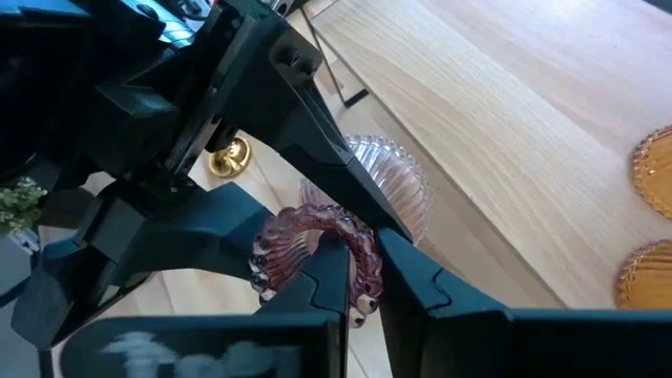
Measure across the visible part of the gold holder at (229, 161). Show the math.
Real span ≈ 6.6 cm
Edges: (212, 173), (249, 146)
Span in the image = √((249 − 212)² + (173 − 146)²) = 46 px
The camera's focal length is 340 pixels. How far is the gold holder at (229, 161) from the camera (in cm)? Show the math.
Distance = focal length × real span / span in the image = 340 × 6.6 / 46 = 48.8 cm
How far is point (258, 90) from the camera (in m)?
0.110
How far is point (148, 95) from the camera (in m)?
0.109
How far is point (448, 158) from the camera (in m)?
0.250
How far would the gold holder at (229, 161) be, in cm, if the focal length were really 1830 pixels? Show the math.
Distance = focal length × real span / span in the image = 1830 × 6.6 / 46 = 262.6 cm
